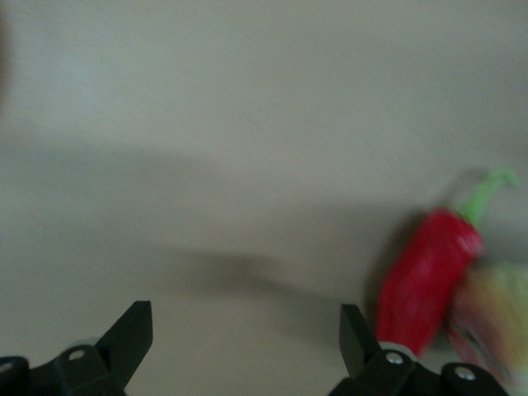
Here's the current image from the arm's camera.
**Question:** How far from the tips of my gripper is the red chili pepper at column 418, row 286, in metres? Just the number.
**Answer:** 0.115

